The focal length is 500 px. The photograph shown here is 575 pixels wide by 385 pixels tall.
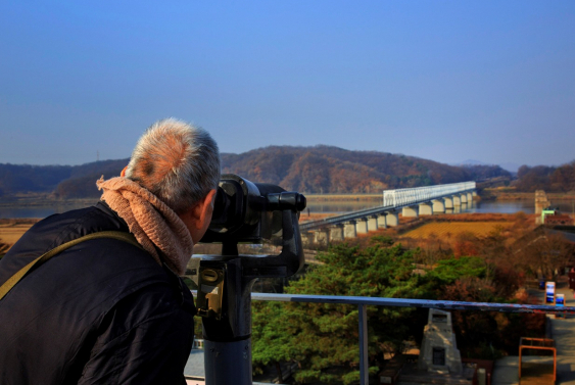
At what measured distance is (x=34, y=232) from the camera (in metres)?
1.01

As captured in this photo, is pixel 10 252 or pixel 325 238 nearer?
pixel 10 252

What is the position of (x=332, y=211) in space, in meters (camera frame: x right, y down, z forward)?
(4.87, 2.11, 54.23)

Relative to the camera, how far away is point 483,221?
6005 centimetres

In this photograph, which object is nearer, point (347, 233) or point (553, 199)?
point (347, 233)

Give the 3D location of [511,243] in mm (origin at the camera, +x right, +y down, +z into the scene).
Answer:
(20388, 4663, 45929)

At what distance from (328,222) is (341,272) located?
20.3 meters

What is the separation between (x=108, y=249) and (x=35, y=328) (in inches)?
6.9

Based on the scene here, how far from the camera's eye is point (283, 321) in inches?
791

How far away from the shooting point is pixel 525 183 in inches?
3028

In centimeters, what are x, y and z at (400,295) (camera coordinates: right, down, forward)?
(521, 475, 2304)

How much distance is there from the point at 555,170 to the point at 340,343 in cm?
6764

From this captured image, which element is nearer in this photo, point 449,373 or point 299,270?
point 299,270

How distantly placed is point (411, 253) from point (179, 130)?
97.2 feet

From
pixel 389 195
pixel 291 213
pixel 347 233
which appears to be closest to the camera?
pixel 291 213

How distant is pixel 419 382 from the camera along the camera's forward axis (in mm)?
20175

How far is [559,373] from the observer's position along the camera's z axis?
18518 mm

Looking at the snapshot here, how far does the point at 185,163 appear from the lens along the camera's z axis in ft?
3.55

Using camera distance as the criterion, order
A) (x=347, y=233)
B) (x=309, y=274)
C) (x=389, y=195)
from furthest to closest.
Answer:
(x=389, y=195) → (x=347, y=233) → (x=309, y=274)

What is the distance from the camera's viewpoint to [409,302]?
2.05 m

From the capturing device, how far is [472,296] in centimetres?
2829

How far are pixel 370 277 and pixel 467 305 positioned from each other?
71.4 feet

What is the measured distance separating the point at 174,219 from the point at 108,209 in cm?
14
